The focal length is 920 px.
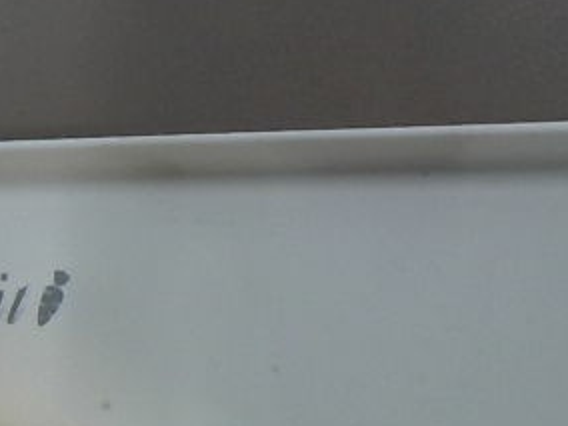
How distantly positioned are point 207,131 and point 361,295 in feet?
0.226

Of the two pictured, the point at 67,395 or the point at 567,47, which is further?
the point at 67,395

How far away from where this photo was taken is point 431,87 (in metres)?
0.255

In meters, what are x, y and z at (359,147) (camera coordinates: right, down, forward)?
(0.021, -0.018, 0.254)

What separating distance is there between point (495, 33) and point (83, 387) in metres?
0.155

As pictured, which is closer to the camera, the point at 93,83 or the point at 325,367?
the point at 325,367

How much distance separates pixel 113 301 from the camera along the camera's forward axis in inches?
10.81

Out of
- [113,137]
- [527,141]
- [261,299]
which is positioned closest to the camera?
[527,141]

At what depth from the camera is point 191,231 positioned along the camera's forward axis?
270 millimetres

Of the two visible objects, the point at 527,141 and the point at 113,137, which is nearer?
the point at 527,141

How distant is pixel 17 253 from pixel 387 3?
134mm

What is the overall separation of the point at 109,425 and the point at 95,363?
1.8 cm

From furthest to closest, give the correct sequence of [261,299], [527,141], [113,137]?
[113,137] → [261,299] → [527,141]

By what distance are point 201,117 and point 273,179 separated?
0.031 m

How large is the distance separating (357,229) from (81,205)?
0.087 metres

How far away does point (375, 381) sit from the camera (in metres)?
0.244

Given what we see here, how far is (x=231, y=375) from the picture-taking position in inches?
10.16

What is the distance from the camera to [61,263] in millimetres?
283

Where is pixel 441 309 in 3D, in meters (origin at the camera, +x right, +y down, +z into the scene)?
(0.041, 0.025, 0.241)

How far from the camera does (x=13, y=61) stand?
0.995 feet

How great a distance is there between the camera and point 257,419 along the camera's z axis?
0.831 feet

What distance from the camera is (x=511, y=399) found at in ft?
0.759

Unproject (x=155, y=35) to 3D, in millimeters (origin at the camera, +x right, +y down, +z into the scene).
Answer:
(-39, -55, 288)
